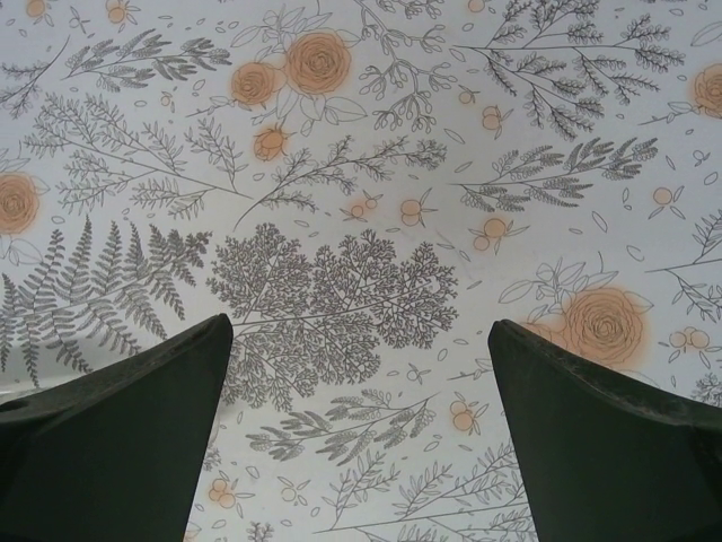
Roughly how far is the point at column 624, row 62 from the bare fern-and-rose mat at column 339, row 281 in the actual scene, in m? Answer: 0.199 metres
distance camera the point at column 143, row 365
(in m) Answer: 0.099 metres
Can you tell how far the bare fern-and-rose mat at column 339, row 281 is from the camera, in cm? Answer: 25.4 centimetres
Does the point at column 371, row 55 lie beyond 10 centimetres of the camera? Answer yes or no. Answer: Yes
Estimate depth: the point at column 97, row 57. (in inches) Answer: 11.0 inches
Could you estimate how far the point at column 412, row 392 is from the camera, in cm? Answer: 24.6 centimetres
